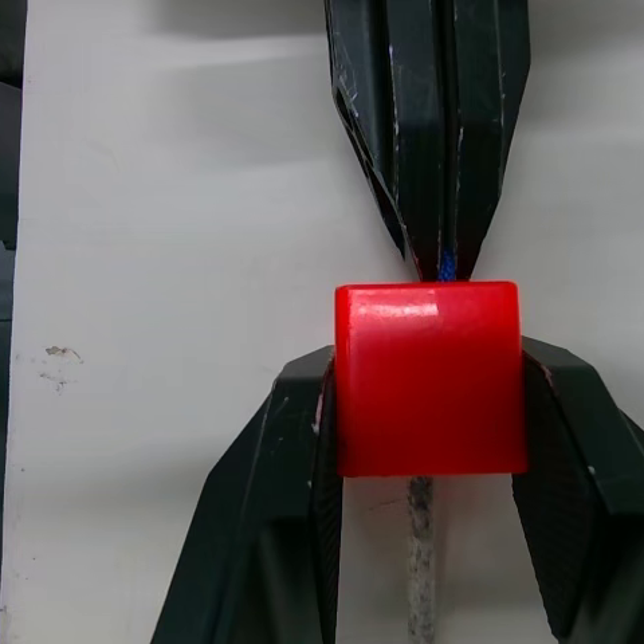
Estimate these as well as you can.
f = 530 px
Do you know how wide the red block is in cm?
2.8 centimetres.
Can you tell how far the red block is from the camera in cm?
8.0 centimetres.
